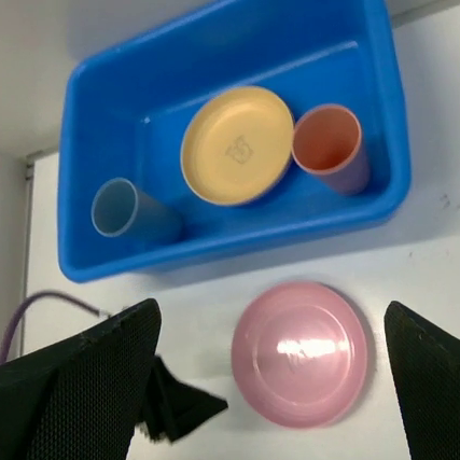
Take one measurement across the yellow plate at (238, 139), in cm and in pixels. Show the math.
True span ≈ 19.4 cm
Opposite edges: (237, 88), (237, 204)
Span in pixels = 204 − 88 = 116 px
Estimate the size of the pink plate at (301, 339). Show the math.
True span ≈ 19.5 cm
Opposite edges: (299, 282), (299, 427)
Span in pixels = 427 − 282 = 145 px
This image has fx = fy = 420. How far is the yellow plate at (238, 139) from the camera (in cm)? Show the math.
Depth = focal length × true span ÷ span in pixels = 420 × 19.4 ÷ 116 = 70.2 cm
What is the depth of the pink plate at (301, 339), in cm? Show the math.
Depth = focal length × true span ÷ span in pixels = 420 × 19.5 ÷ 145 = 56.5 cm
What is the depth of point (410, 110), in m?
0.608
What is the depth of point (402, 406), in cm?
12.5
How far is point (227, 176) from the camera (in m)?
0.683
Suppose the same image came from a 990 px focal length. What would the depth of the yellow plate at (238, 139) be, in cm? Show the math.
Depth = focal length × true span ÷ span in pixels = 990 × 19.4 ÷ 116 = 165.6 cm
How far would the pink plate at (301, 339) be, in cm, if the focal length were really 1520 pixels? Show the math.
Depth = focal length × true span ÷ span in pixels = 1520 × 19.5 ÷ 145 = 204.4 cm
